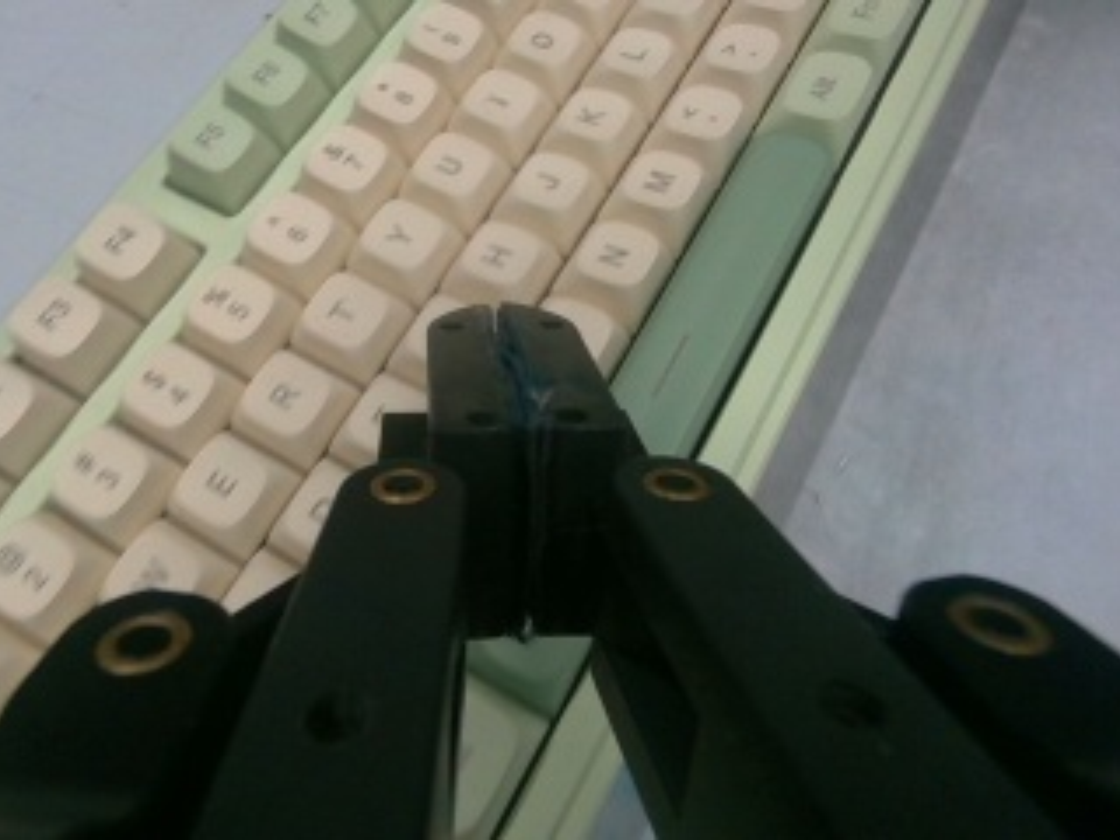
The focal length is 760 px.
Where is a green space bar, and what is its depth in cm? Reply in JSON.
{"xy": [736, 264], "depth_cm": 13.6}
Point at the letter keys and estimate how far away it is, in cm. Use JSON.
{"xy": [414, 246], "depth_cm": 14.4}
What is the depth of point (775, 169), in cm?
14.3
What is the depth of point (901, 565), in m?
0.137
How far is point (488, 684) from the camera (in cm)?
11.3
